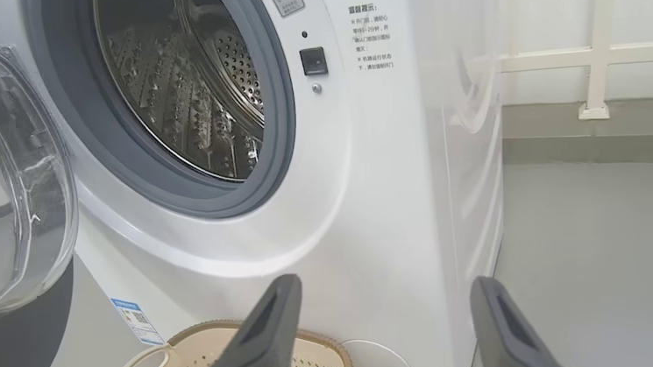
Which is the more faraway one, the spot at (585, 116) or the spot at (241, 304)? spot at (585, 116)
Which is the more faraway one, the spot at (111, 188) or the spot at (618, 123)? spot at (618, 123)
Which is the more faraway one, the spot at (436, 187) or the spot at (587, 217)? spot at (587, 217)
